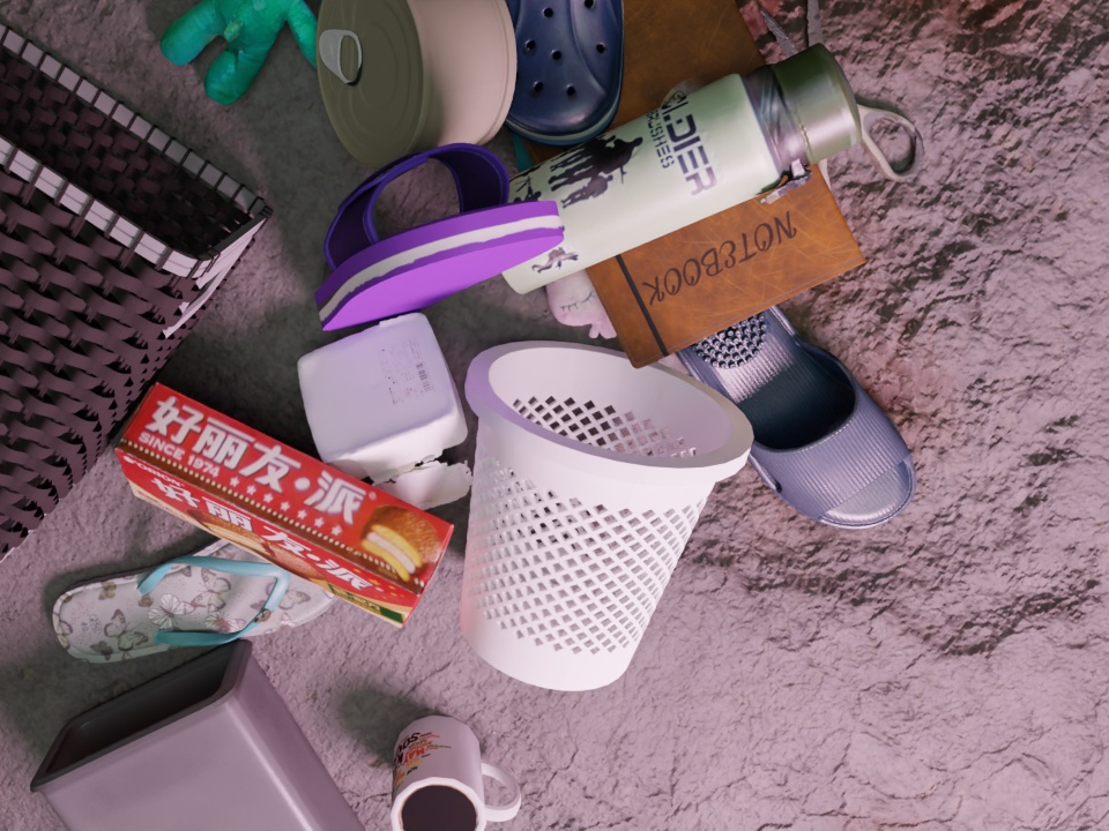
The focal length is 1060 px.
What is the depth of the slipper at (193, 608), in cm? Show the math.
Edges: (62, 646), (327, 592)
Real size parallel to the image plane ≈ 21.7 cm
Size in pixels = √((327 − 62)² + (646 − 592)²) = 270 px
Distance from the camera = focal length × real size / size in pixels = 1060 × 21.7 / 270 = 85.2 cm
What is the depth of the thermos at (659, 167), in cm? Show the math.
Edges: (503, 273), (856, 113)
Real size parallel to the image plane ≈ 24.6 cm
Size in pixels = √((856 − 503)² + (273 − 113)²) = 388 px
Distance from the camera = focal length × real size / size in pixels = 1060 × 24.6 / 388 = 67.2 cm
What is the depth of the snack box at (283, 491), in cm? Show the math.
Edges: (127, 425), (433, 577)
Real size parallel to the image plane ≈ 24.8 cm
Size in pixels = √((433 − 127)² + (577 − 425)²) = 342 px
Distance from the camera = focal length × real size / size in pixels = 1060 × 24.8 / 342 = 76.9 cm
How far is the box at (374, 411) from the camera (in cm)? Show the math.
Edges: (367, 328), (429, 509)
Real size parallel to the image plane ≈ 14.5 cm
Size in pixels = √((429 − 367)² + (509 − 328)²) = 191 px
Distance from the camera = focal length × real size / size in pixels = 1060 × 14.5 / 191 = 80.5 cm
